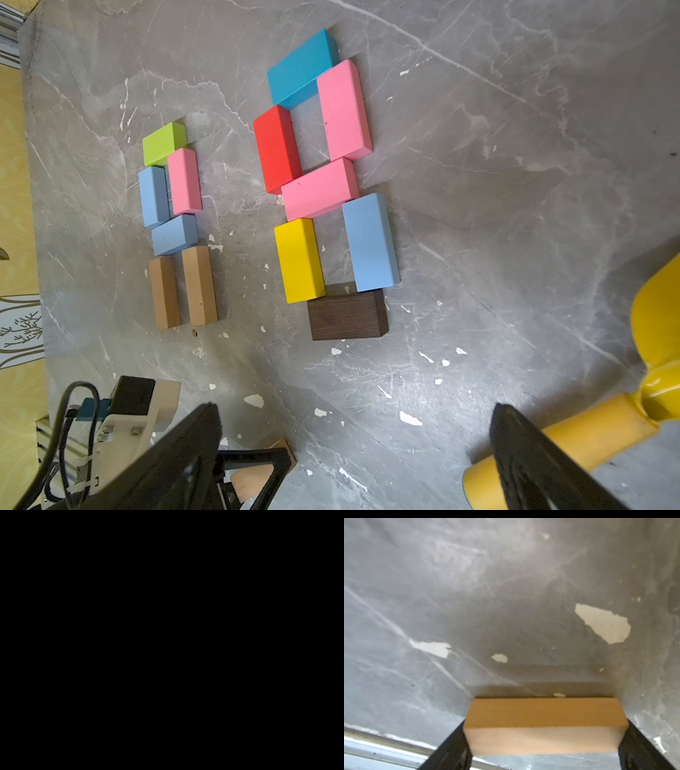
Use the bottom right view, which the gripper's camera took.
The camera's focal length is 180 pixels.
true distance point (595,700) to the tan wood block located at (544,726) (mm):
29
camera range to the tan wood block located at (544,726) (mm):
81
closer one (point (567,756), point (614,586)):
point (614,586)
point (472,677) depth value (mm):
92
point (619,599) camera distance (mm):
61
